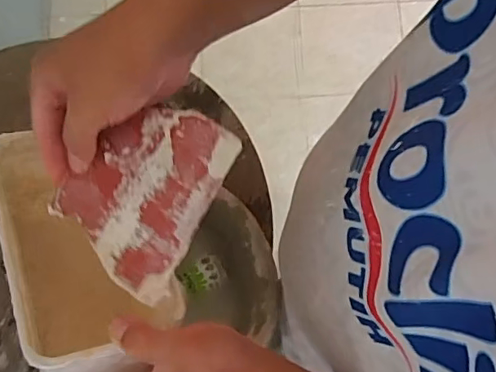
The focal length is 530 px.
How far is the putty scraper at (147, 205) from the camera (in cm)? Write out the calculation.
Opposite edges: (200, 112), (113, 282)
True span ~ 12.5 cm
Apparent span = sqrt((200 - 113)**2 + (282 - 112)**2) = 191 px
Distance from the camera = focal length * true span / apparent span = 530 * 12.5 / 191 = 34.7 cm
